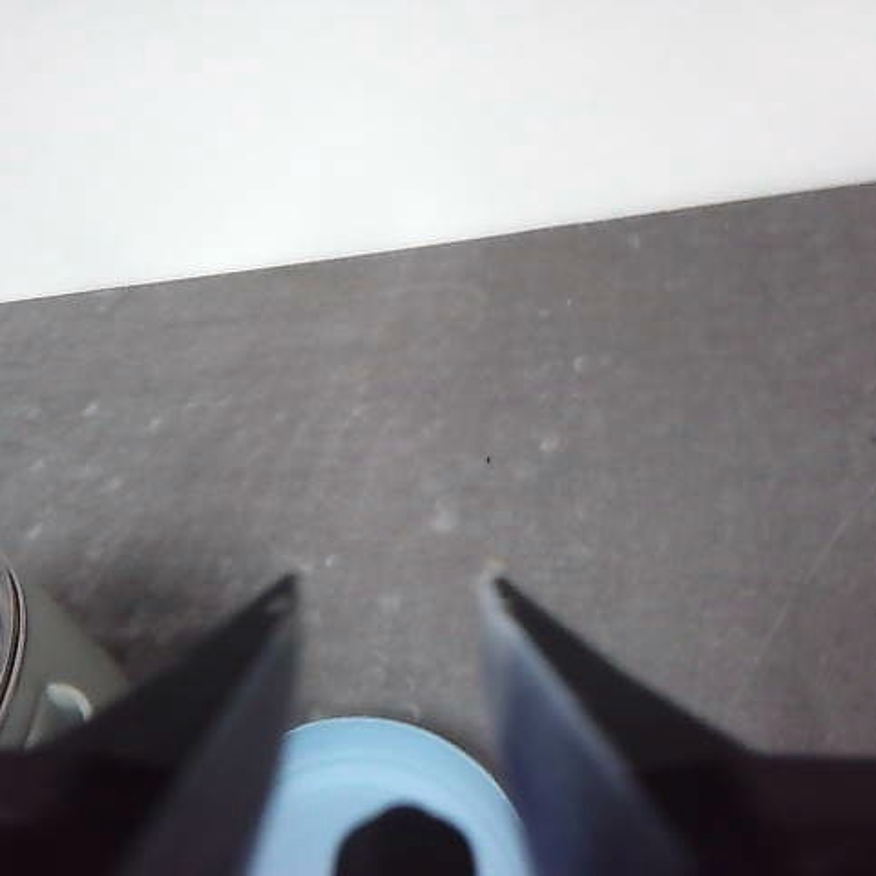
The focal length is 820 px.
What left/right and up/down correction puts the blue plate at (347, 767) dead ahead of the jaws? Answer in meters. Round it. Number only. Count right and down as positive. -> (-0.02, 0.22)
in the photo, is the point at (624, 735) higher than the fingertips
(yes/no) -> no
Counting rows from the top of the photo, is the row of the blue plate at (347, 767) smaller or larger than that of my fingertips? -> larger
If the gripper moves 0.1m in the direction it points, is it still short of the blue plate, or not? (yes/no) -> yes
